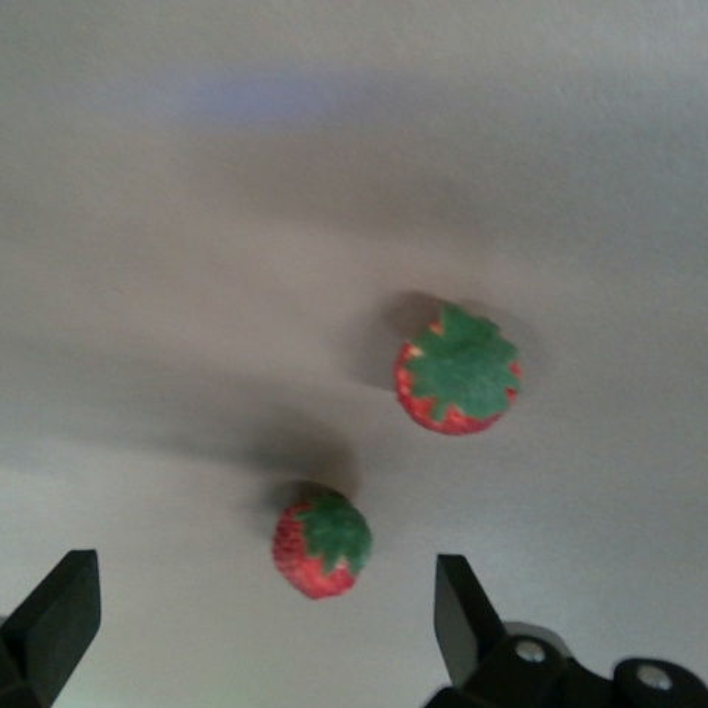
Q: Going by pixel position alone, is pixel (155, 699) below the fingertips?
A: yes
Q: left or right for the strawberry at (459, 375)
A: right
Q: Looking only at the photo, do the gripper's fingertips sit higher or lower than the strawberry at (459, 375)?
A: lower
